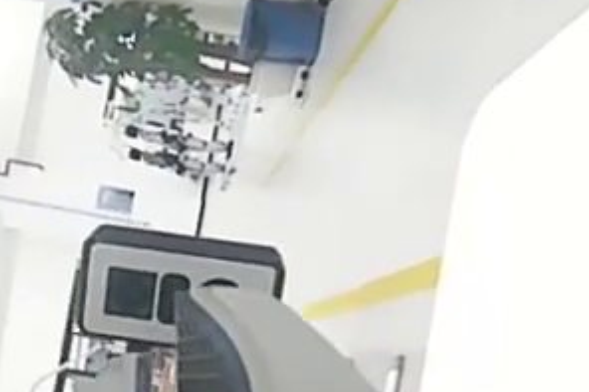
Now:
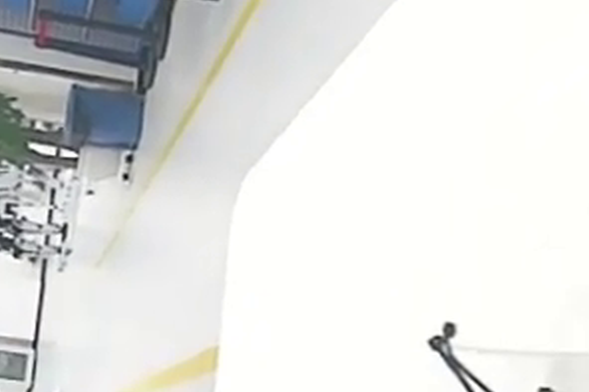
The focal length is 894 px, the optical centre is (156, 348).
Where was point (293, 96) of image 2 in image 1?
[495, 11]
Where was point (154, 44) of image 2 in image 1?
out of view
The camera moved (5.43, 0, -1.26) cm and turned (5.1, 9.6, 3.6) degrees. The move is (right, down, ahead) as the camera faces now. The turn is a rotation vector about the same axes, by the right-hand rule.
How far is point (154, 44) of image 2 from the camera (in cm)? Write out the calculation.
In image 1: out of view, so can't triangulate
Depth by eye ≈ 545.2 cm
